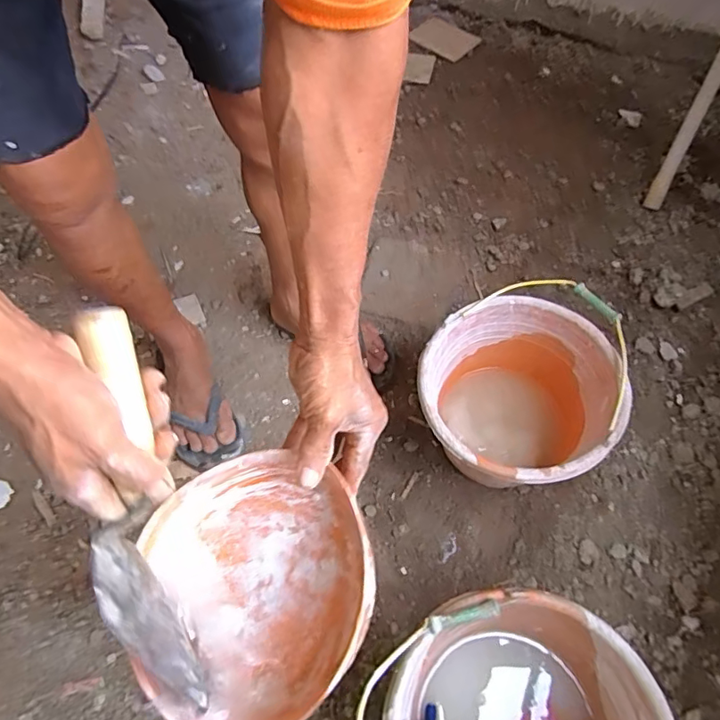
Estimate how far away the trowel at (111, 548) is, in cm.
37.0
